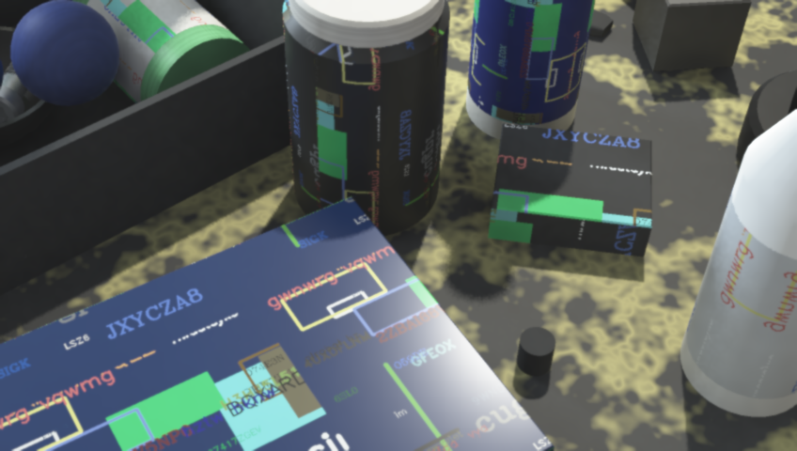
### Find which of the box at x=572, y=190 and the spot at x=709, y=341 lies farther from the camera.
The box at x=572, y=190 is further away.

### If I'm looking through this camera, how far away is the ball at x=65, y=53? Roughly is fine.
598 mm from the camera.

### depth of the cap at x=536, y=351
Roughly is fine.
It's roughly 550 mm from the lens.

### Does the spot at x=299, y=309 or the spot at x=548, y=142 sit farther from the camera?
The farther one is the spot at x=548, y=142.

